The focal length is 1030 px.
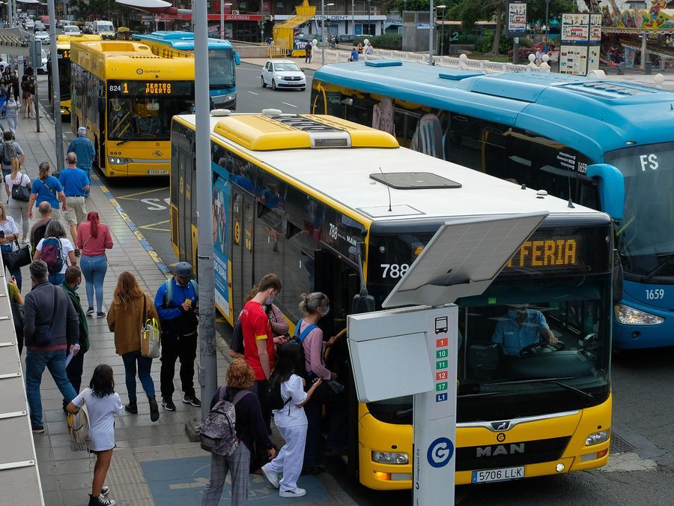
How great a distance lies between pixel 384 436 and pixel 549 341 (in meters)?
1.55

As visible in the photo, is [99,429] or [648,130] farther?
[648,130]

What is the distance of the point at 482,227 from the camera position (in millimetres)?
5068

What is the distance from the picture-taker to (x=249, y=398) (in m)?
7.95

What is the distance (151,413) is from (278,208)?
2.51m

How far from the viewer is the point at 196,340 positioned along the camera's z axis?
1110 centimetres

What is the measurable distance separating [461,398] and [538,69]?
4454 cm

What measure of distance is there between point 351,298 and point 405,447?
126 cm

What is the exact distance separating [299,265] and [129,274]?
172 cm

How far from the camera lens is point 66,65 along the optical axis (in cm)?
3860

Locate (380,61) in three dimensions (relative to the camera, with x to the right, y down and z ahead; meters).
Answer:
(0.97, -4.22, 22.72)

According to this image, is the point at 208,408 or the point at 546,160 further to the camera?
the point at 546,160

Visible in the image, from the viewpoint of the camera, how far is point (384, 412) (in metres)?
8.13

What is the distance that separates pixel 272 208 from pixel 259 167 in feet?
2.56

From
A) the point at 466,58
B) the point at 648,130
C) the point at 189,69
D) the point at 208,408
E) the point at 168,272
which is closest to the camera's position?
the point at 208,408

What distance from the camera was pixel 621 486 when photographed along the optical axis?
30.6 ft

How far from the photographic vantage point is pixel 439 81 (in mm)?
17459

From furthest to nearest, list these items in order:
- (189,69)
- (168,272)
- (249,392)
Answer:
(189,69)
(168,272)
(249,392)

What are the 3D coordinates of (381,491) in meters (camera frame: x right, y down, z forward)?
(0.40, 2.13, 9.16)

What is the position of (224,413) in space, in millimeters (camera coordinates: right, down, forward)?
(-848, 1207, 7764)

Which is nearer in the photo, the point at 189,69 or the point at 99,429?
the point at 99,429

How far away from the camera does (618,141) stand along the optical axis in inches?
472

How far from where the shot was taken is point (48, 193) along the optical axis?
671 inches
